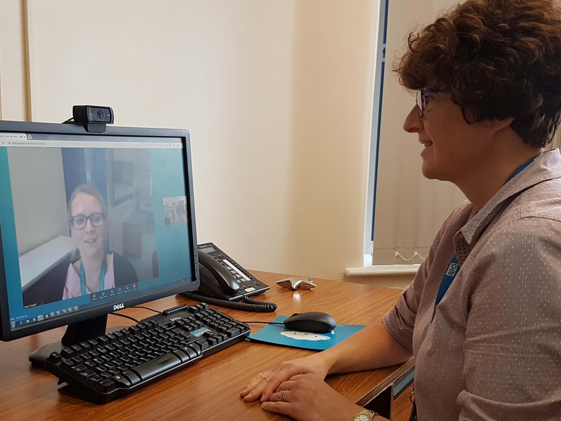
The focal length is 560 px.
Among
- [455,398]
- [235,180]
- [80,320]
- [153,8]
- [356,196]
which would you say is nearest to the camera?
[455,398]

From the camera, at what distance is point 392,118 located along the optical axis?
2770 millimetres

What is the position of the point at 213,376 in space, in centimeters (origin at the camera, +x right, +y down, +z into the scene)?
(-12, 31, 105)

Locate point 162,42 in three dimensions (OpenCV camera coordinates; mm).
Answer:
(-369, -528, 1787)

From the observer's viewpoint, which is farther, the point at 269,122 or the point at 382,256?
the point at 382,256

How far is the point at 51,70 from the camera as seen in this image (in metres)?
1.45

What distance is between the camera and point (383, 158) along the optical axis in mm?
2795

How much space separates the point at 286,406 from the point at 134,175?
57cm

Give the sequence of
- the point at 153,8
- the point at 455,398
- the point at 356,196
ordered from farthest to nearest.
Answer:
the point at 356,196 → the point at 153,8 → the point at 455,398

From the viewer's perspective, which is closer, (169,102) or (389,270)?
(169,102)

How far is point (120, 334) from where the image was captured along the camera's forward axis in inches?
43.2

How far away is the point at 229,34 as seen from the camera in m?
2.06

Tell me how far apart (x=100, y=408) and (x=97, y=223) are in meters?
0.35

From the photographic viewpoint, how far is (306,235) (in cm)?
254

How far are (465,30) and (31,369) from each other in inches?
39.2

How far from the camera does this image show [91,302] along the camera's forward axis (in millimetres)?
1083

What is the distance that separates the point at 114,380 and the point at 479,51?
82cm

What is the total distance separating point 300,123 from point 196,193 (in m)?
0.70

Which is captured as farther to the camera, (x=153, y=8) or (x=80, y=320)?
(x=153, y=8)

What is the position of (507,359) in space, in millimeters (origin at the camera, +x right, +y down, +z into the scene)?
(309, 203, 757)

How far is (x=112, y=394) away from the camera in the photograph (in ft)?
3.05

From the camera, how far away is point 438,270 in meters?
1.11

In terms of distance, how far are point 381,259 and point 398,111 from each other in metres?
0.74
